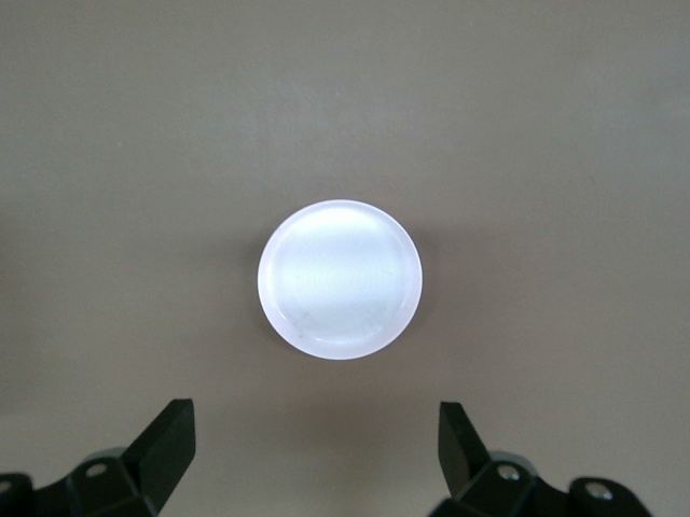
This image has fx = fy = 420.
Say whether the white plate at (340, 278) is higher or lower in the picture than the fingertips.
higher
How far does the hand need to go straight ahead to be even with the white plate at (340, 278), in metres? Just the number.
0.325
